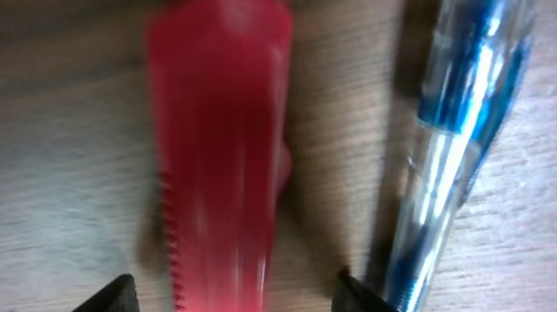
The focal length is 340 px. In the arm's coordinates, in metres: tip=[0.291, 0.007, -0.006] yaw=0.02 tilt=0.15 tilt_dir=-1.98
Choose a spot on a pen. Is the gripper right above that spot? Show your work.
Pen: at (482, 37)
Where the gripper would land: (236, 291)
Error right in the image ≈ 0.039 m
Error up in the image ≈ 0.070 m
Image right, in the arm's axes = (cos(yaw), sin(yaw)) = (cos(0.02), sin(0.02)) = (1.000, 0.020)
Image up, in the arm's axes = (-sin(yaw), cos(yaw)) = (-0.020, 1.000)
Move = error right × image right + error up × image up = 0.039 × (1.000, 0.020) + 0.070 × (-0.020, 1.000) = (0.038, 0.071) m
Target = tip + move = (0.291, 0.007) + (0.038, 0.071) = (0.329, 0.078) m
Length of the move = √(0.038² + 0.071²) = 0.081 m
Lined up (within 0.02 m)? 0.081 ≥ 0.02, so no
